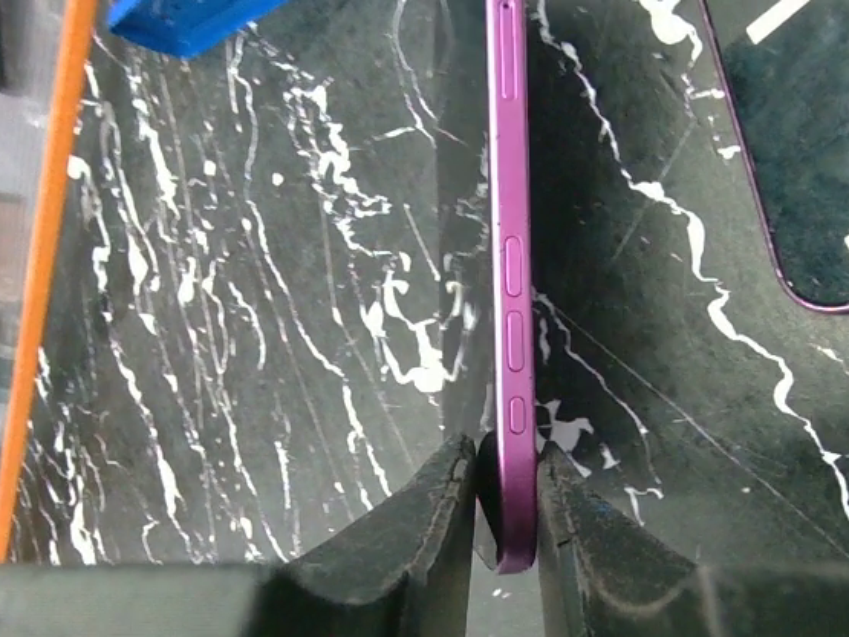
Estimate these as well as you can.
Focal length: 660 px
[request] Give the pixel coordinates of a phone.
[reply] (513, 307)
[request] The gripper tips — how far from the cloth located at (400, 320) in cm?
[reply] Not in frame
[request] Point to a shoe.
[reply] No shoe visible
